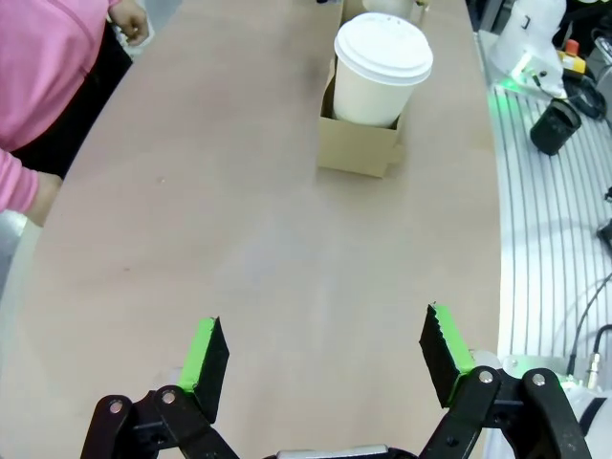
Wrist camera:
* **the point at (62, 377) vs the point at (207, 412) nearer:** point at (207, 412)
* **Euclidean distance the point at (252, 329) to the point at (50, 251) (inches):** 12.2
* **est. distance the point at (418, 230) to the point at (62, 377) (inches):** 18.6
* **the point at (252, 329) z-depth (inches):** 13.9
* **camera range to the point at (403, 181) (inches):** 16.5
